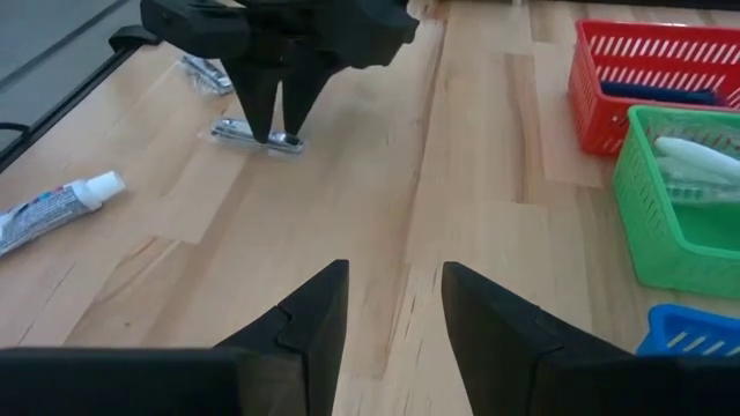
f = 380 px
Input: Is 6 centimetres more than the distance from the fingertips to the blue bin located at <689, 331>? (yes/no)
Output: No
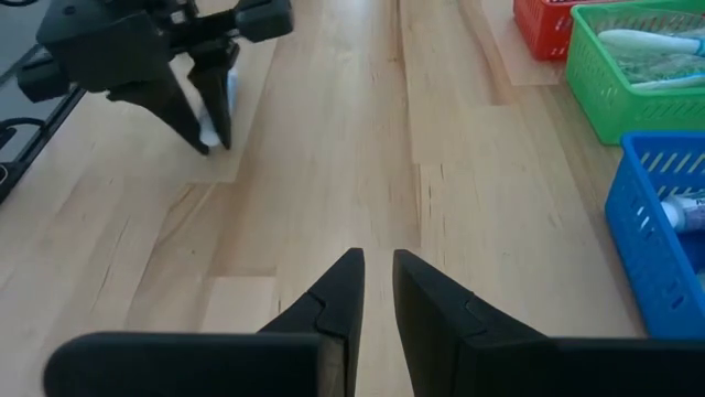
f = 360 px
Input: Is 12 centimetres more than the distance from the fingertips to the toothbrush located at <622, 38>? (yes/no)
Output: No
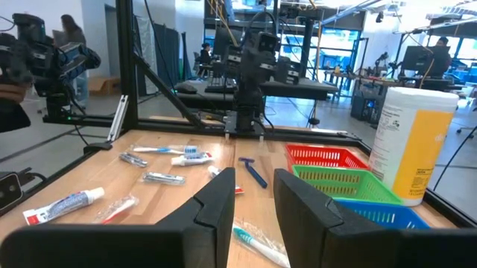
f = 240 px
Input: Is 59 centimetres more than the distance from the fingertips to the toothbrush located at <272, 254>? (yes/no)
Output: Yes
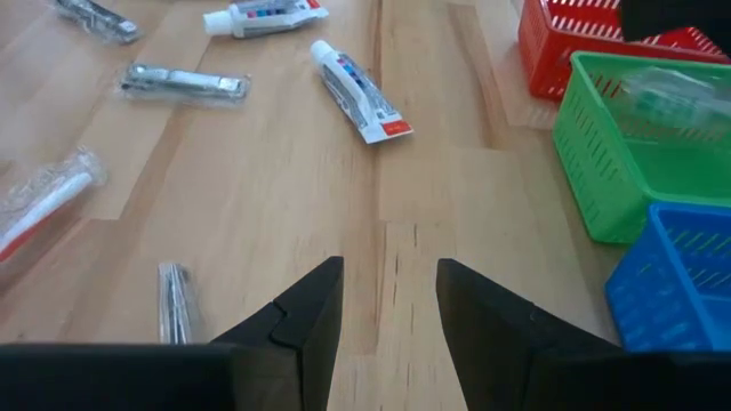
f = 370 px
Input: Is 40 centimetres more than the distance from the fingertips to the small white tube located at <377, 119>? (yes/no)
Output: Yes
